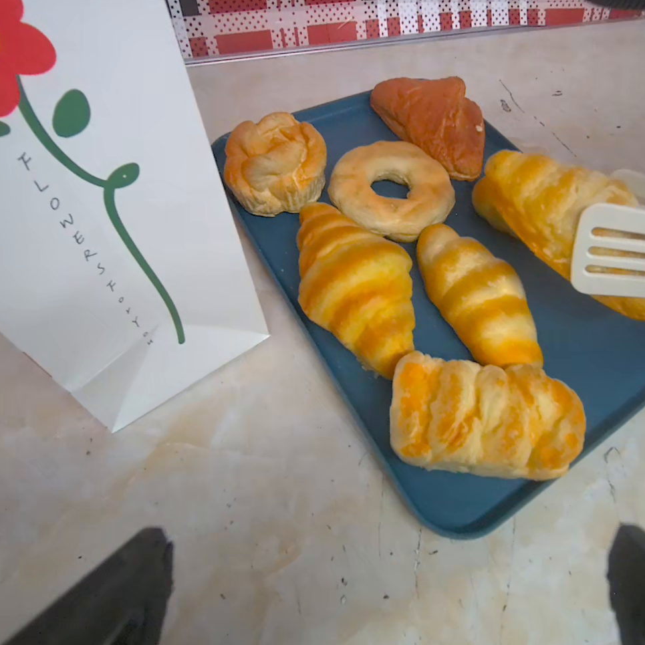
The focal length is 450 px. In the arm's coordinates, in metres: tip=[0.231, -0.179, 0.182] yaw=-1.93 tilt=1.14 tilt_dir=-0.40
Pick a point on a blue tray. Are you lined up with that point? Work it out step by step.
Blue tray: at (617, 359)
Where the gripper would land if it went straight down: (359, 633)
Gap right in the picture: about 0.184 m
Gap up in the picture: about 0.152 m
Picture right, in the arm's axes = (cos(yaw), sin(yaw)) = (cos(-1.93), sin(-1.93)) = (-0.352, -0.936)
Picture up, in the arm's axes = (-sin(yaw), cos(yaw)) = (0.936, -0.352)
Move = gap right * picture right + gap up * picture up = 0.184 * (-0.352, -0.936) + 0.152 * (0.936, -0.352) = (0.078, -0.226) m
New position = tip + move = (0.231, -0.179) + (0.078, -0.226) = (0.309, -0.405) m
Distance to move = sqrt(0.078^2 + (-0.226)^2) = 0.239 m
Lined up (within 0.02 m)? 0.239 >= 0.02, so no
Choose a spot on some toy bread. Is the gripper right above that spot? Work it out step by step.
Toy bread: at (354, 271)
Where the gripper would land if it went straight down: (359, 633)
Gap right in the picture: about -0.010 m
Gap up in the picture: about 0.179 m
Picture right, in the arm's axes = (cos(yaw), sin(yaw)) = (cos(-1.93), sin(-1.93)) = (-0.352, -0.936)
Picture up, in the arm's axes = (-sin(yaw), cos(yaw)) = (0.936, -0.352)
Move = gap right * picture right + gap up * picture up = -0.010 * (-0.352, -0.936) + 0.179 * (0.936, -0.352) = (0.171, -0.054) m
New position = tip + move = (0.231, -0.179) + (0.171, -0.054) = (0.402, -0.233) m
Distance to move = sqrt(0.171^2 + (-0.054)^2) = 0.179 m
Lined up (within 0.02 m)? 0.179 >= 0.02, so no
